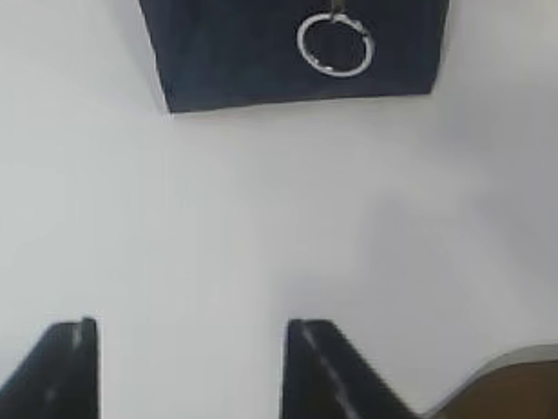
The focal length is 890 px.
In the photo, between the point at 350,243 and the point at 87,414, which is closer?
the point at 87,414

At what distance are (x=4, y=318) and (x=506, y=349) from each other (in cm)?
19.5

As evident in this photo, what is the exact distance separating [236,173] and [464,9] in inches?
5.90

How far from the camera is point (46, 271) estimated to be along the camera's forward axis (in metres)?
0.358

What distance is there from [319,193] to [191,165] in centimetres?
5.7

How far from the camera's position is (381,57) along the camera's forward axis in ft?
1.261

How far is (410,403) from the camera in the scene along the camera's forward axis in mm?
346

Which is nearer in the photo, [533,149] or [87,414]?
[87,414]

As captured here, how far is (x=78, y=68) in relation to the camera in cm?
41.2

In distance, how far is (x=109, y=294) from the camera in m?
0.356

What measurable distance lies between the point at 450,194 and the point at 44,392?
0.317 metres

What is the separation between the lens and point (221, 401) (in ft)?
1.111

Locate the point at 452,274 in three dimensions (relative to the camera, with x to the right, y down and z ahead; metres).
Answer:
(0.069, 0.026, 0.375)

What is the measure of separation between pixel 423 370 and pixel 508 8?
0.649 feet

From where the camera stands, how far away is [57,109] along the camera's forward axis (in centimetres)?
39.9

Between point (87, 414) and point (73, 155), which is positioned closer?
point (87, 414)

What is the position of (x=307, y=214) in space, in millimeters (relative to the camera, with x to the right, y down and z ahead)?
(12, 2, 383)

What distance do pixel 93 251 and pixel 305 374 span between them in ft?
0.895

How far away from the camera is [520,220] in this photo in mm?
391

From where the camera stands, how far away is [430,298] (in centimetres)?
36.8

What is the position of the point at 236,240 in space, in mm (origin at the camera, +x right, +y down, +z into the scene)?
(-18, 13, 373)
